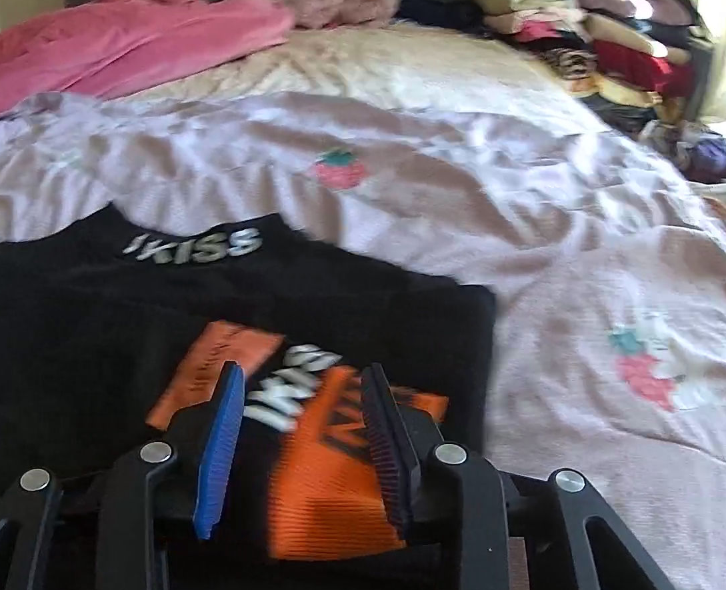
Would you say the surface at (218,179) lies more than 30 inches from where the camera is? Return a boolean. False
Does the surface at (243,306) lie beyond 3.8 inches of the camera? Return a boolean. True
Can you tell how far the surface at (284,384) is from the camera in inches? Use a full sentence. The distance between the lens and the surface at (284,384) is 6.9 inches.
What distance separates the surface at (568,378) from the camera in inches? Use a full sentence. The picture puts the surface at (568,378) at a depth of 8.4 inches.
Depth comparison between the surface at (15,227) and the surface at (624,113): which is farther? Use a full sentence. Comparing the surface at (624,113) and the surface at (15,227), the more distant object is the surface at (624,113).
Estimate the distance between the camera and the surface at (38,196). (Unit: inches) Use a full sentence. The camera sees the surface at (38,196) at a depth of 11.8 inches.
